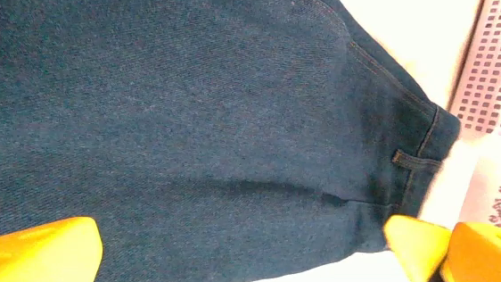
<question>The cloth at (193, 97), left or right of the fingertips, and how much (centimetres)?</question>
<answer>Left 4.6 centimeters</answer>
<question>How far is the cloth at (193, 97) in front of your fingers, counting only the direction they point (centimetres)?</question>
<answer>11.2 centimeters</answer>
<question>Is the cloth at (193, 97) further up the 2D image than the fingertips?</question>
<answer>Yes</answer>
